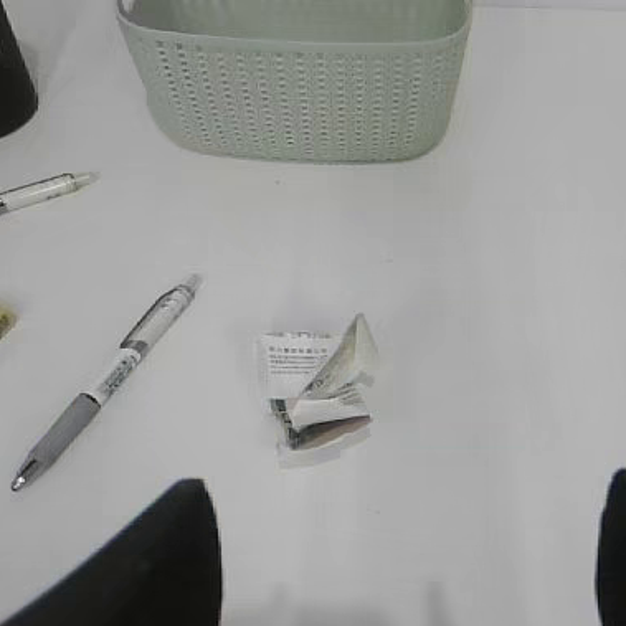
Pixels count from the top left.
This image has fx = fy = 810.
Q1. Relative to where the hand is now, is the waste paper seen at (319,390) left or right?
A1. left

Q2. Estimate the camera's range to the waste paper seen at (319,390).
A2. about 39.3 cm

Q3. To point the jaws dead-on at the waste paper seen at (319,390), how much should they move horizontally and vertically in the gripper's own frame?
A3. left by 4.2 cm and down by 10.0 cm

